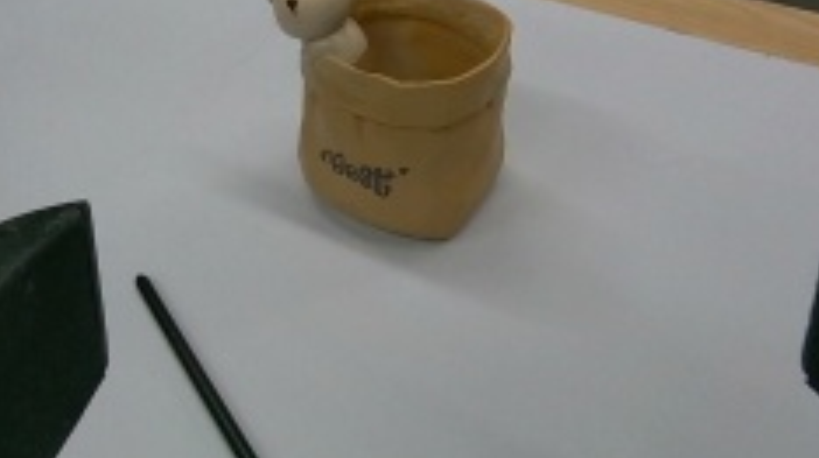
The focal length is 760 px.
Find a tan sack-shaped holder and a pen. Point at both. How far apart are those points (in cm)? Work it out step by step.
Tan sack-shaped holder: pixel (404, 110), depth: about 26.0 cm
Pen: pixel (239, 442), depth: about 23.8 cm
Offset across the image: about 11.8 cm
Depth offset = 26.0 - 23.8 = 2.2 cm
Total distance = sqrt(offset across the image^2 + depth offset^2) = sqrt(11.8^2 + 2.2^2) = 12.0 cm
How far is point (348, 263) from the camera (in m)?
0.30
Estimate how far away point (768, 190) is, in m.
0.32
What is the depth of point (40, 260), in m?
0.07
